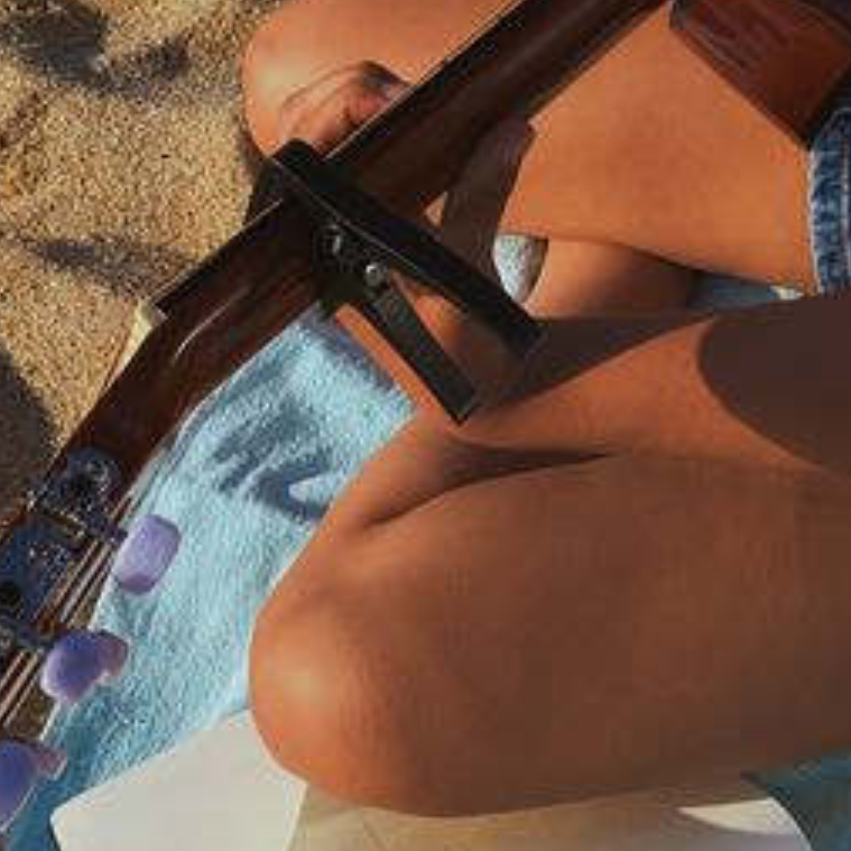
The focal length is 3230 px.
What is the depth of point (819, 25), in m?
1.078
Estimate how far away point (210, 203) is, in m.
1.341
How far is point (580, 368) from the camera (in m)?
0.967
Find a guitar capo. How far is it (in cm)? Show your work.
Location: (378, 264)
Opposite edges: (270, 156), (523, 354)
Size in pixels = sqrt((523 - 270)^2 + (354 - 156)^2) = 321 px
Physical size ≈ 8.9 cm
Depth = focal length * physical size / size in pixels = 3230 * 8.9 / 321 = 89.6 cm
